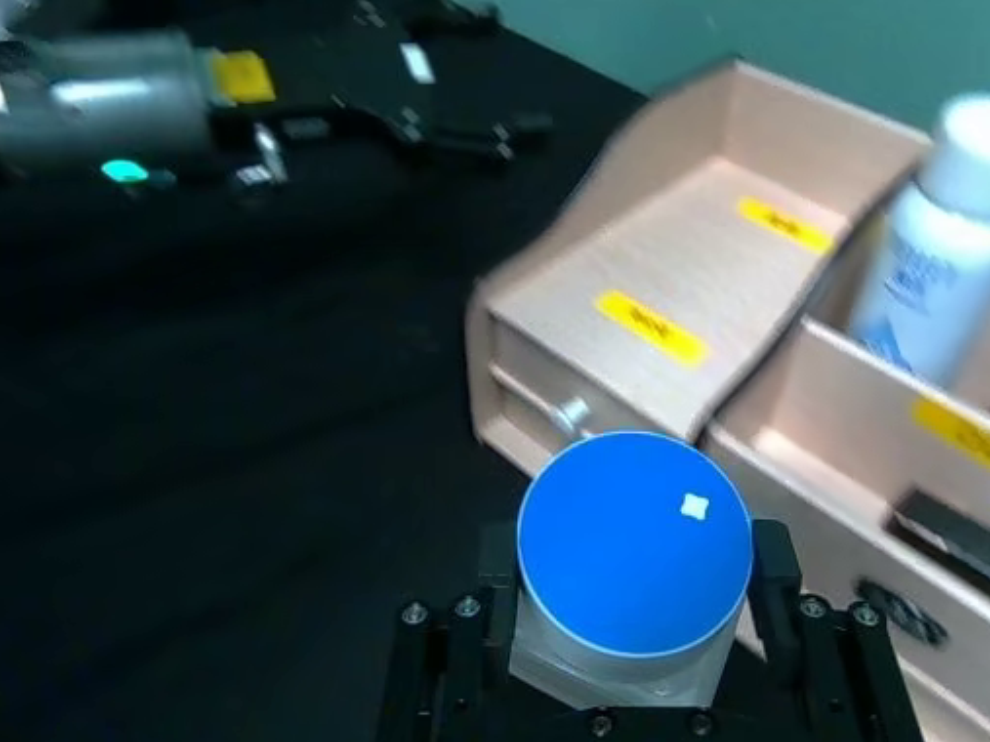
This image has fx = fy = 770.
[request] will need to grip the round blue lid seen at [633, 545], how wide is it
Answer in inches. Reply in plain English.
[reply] For the round blue lid seen at [633, 545], the width is 1.8 inches.
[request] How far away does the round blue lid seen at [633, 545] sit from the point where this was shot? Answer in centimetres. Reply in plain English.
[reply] The distance from the camera to the round blue lid seen at [633, 545] is 15.1 centimetres.
